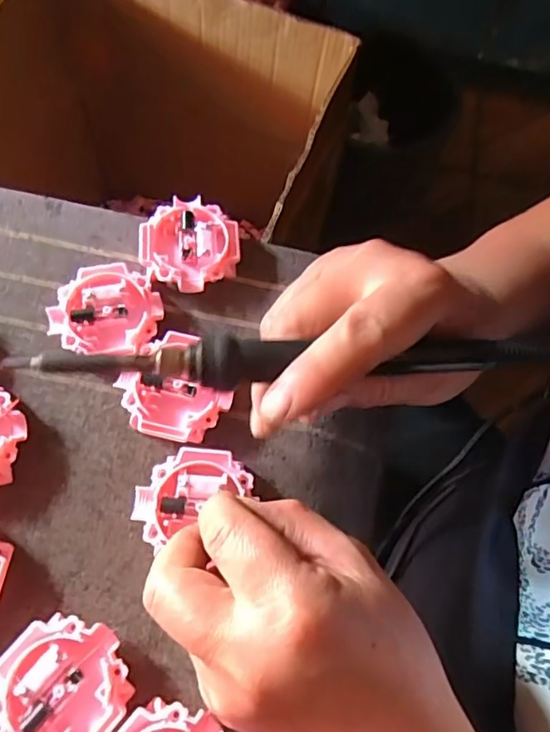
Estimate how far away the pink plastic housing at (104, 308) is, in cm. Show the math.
Endpoints: (45, 308), (163, 308)
Physical span ≈ 6.0 cm
Span in the image = 163 − 45 = 118 px
Focal length ≈ 560 px
Distance = focal length × physical span ÷ span in the image = 560 × 6.0 ÷ 118 = 28.5 cm
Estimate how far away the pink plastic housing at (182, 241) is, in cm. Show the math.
Endpoints: (138, 244), (239, 244)
Physical span ≈ 5.5 cm
Span in the image = 239 − 138 = 101 px
Distance = focal length × physical span ÷ span in the image = 560 × 5.5 ÷ 101 = 30.5 cm
